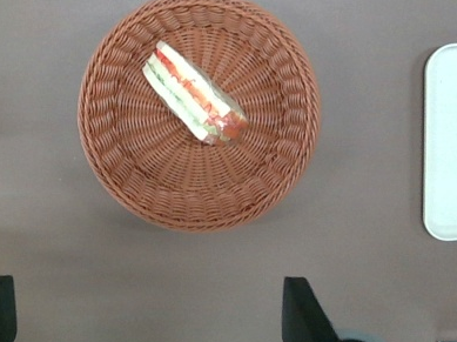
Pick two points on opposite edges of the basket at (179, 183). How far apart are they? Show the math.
Actual size ≈ 29.0 cm
Edge pixels: (79, 111), (318, 111)
Size in pixels = 318 - 79 = 239 px
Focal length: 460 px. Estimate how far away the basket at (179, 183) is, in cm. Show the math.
Distance = focal length × actual size / size in pixels = 460 × 29.0 / 239 = 55.8 cm
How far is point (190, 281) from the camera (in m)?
0.649
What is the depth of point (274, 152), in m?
0.593
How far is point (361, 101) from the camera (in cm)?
60.2
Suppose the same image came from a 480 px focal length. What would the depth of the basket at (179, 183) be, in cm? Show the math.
Distance = focal length × actual size / size in pixels = 480 × 29.0 / 239 = 58.2 cm
